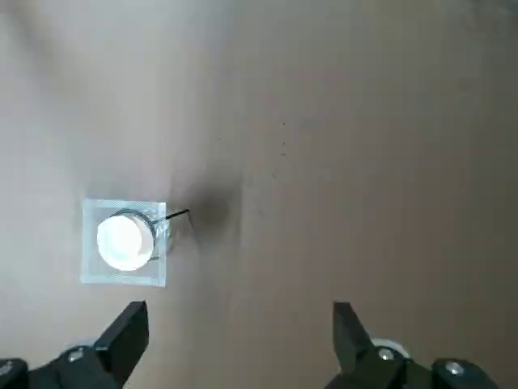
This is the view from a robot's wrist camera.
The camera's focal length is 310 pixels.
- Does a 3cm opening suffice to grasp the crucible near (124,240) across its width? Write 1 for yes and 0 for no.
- 0
